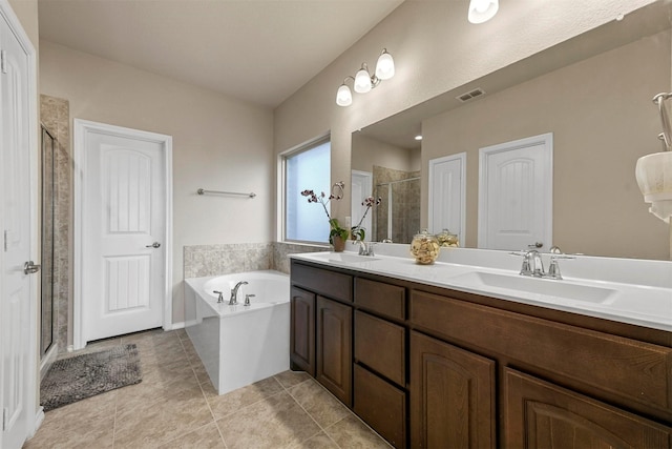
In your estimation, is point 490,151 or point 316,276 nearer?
point 490,151

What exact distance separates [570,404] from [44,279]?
302 cm

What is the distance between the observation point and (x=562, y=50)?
115cm

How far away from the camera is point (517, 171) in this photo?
130 centimetres

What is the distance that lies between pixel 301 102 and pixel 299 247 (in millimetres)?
1525

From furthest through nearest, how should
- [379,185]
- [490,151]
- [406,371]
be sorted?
1. [379,185]
2. [490,151]
3. [406,371]

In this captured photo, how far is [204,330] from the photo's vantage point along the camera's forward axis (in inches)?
80.4

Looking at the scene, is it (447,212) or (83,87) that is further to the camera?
(83,87)

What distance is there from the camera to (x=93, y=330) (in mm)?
2408

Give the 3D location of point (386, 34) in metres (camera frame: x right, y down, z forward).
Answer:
(0.36, -1.34, 1.93)

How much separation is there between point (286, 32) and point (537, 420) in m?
2.59

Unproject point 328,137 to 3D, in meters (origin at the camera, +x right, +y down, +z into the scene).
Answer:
(-0.08, -0.84, 2.63)

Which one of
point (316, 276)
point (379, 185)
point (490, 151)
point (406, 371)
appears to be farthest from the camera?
point (379, 185)

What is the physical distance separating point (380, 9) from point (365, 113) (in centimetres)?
65

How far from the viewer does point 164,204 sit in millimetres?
2717

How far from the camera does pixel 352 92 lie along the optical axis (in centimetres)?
224

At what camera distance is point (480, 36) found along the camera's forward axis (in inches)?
55.2

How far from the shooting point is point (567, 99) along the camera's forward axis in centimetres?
115

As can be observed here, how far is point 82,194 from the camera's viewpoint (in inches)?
91.4

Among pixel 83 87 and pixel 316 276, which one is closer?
pixel 316 276

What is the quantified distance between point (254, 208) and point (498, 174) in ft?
8.56

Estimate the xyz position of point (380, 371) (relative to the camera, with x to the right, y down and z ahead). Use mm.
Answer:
(212, 698, 1297)

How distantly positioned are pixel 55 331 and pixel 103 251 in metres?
0.69
